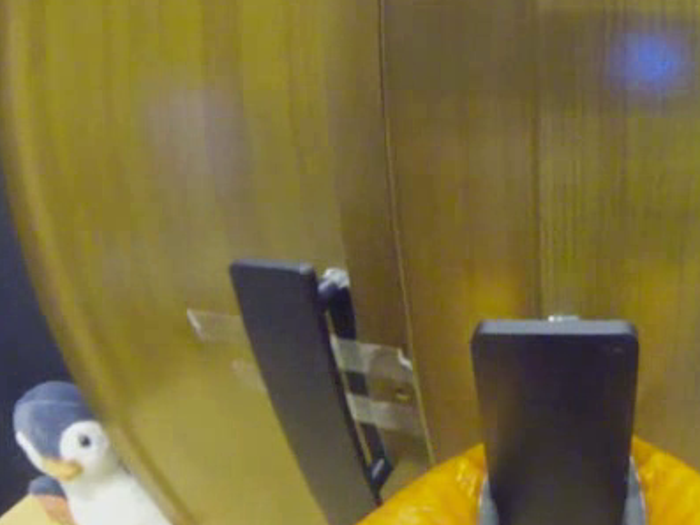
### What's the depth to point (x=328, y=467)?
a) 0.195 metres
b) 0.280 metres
a

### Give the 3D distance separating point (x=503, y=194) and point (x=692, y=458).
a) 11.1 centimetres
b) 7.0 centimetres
a

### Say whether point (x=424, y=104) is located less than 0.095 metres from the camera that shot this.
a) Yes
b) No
b

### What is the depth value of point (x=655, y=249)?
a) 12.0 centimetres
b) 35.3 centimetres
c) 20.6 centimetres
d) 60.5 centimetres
a

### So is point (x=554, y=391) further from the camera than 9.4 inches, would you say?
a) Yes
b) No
b

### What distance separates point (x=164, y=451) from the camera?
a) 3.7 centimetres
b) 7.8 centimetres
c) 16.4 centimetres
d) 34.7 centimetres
d

